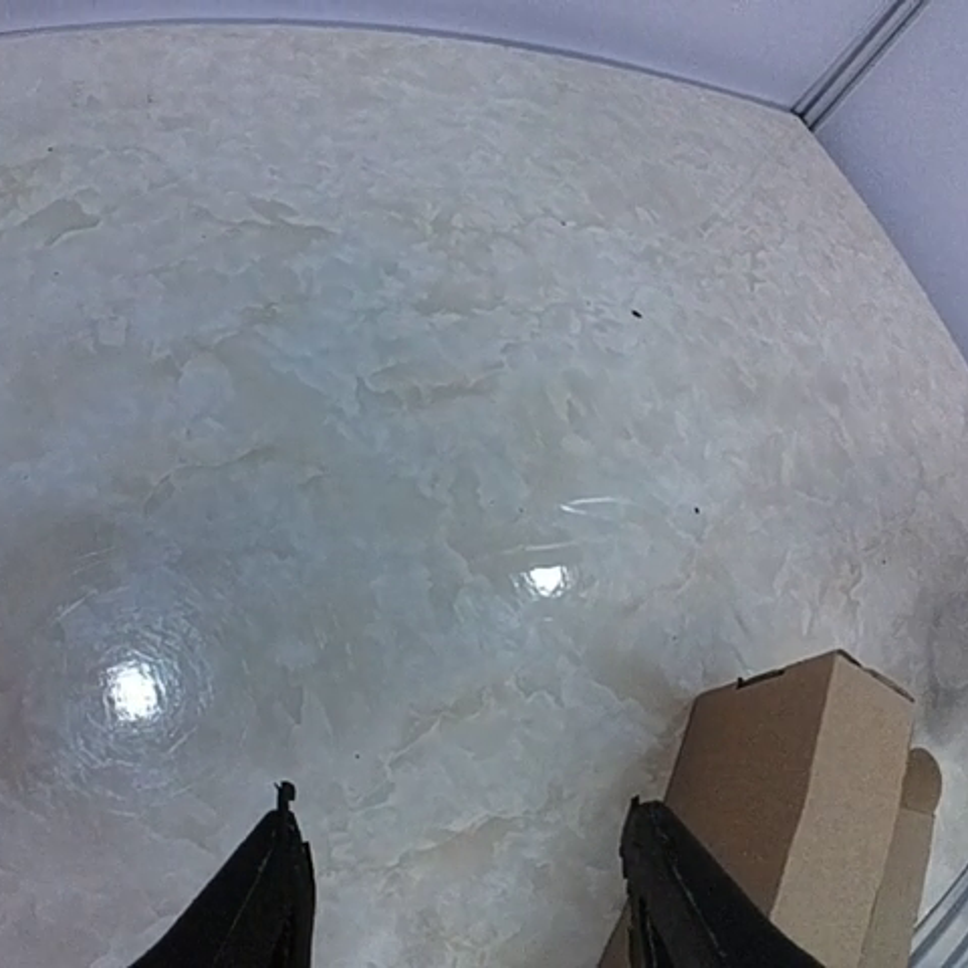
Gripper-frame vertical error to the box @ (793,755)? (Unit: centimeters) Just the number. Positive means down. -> 9.6
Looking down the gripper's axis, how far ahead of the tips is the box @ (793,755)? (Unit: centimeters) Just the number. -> 9.4
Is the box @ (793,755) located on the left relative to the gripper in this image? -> no
